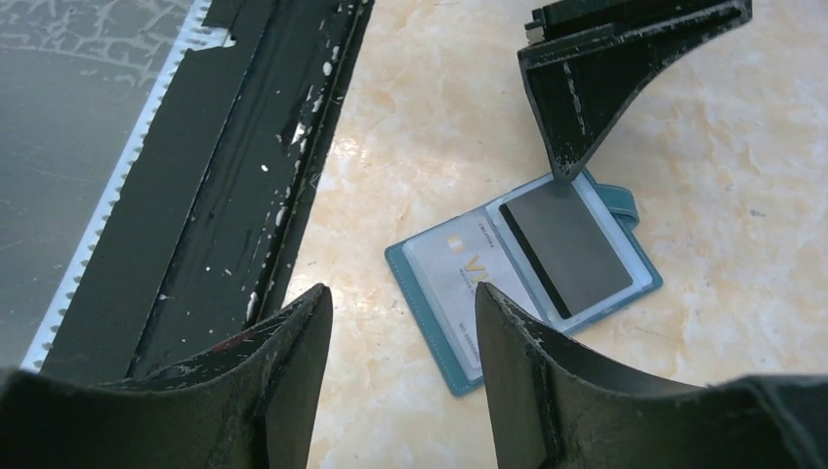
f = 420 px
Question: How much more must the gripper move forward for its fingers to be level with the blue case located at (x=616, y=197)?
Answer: That'd be 125 mm.

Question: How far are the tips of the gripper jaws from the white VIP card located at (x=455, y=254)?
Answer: That's about 129 mm.

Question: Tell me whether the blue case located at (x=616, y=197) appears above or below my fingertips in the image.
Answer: The blue case located at (x=616, y=197) appears above the fingertips in the image.

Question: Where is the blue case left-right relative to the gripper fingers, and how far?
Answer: About 142 mm right.

